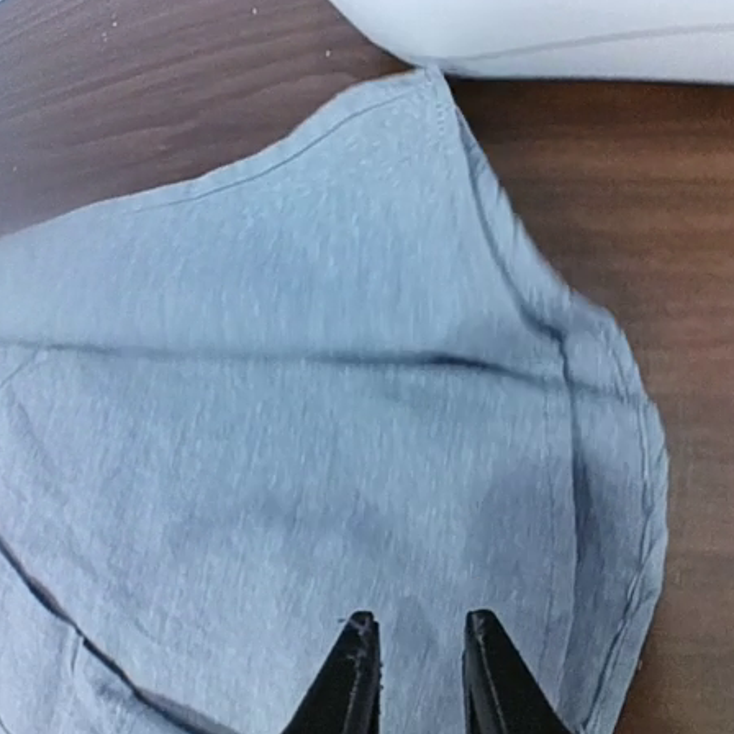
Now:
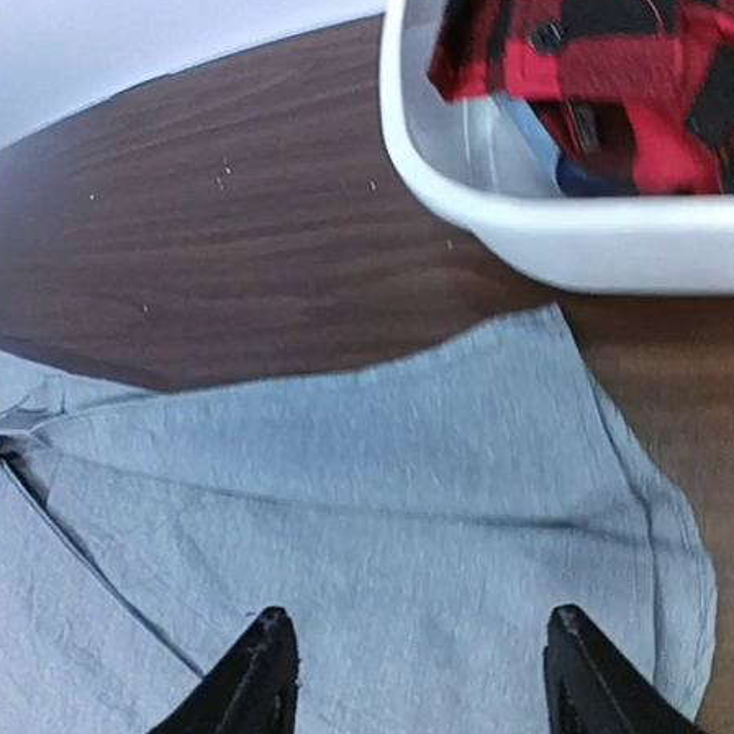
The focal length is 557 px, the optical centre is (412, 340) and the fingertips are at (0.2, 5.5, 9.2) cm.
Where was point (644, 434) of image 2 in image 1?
[552, 242]
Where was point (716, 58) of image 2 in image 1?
out of view
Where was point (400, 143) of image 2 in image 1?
out of view
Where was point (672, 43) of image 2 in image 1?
out of view
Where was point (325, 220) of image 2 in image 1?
[199, 50]
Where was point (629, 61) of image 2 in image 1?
out of view
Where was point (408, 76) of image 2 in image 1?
out of view
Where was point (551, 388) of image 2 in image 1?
[415, 167]
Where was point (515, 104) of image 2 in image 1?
out of view
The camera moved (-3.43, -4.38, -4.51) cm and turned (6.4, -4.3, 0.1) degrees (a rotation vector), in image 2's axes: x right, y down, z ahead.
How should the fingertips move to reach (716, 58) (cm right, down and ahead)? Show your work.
In image 1: out of view, so can't triangulate
Estimated depth ≈ 12.7 cm
Right of the camera ≈ 8.6 cm
Down from the camera ≈ -8.0 cm
From the fingertips = (right, down, depth) − fingertips = (8.6, -8.0, 12.7) − (0.2, 5.5, 9.2) = (8.4, -13.5, 3.5) cm
Would the fingertips close on that exact spot? no
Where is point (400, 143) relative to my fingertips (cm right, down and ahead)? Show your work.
In image 1: out of view, so can't triangulate
Estimated depth ≈ 17.4 cm
Right of the camera ≈ -0.4 cm
Down from the camera ≈ -6.4 cm
From the fingertips = (right, down, depth) − fingertips = (-0.4, -6.4, 17.4) − (0.2, 5.5, 9.2) = (-0.6, -11.9, 8.2) cm
Would the fingertips close on that exact spot? no
